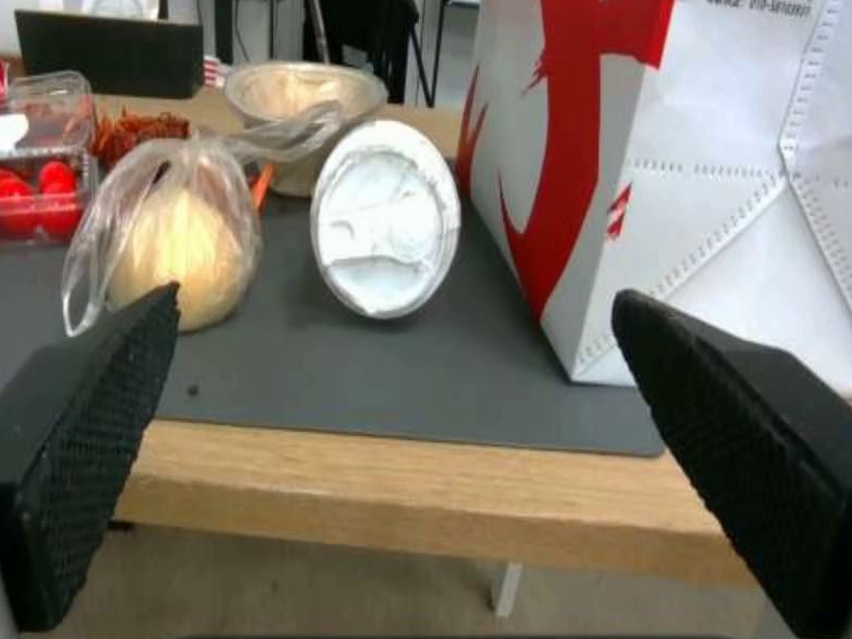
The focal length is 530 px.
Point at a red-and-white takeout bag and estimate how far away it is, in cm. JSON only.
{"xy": [662, 139], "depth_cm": 24.6}
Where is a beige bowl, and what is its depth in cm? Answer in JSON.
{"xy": [270, 91], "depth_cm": 54.3}
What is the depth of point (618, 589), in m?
1.083
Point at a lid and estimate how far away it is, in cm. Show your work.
Location: (386, 204)
Endpoints: (311, 219), (459, 219)
Size in the image = 459 - 311 = 148 px
Actual size ≈ 8.5 cm
Distance from the camera = focal length * actual size / size in the image = 530 * 8.5 / 148 = 30.4 cm
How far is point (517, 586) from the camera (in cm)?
107.3
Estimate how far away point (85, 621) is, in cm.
99.8
